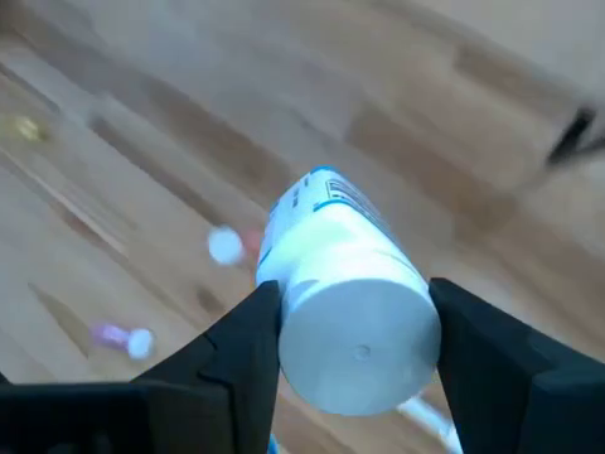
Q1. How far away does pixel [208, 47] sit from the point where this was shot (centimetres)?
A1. 38.4 cm

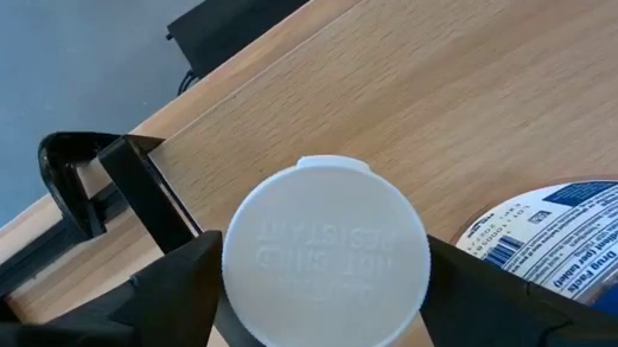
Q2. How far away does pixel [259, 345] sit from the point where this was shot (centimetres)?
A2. 11.7 cm

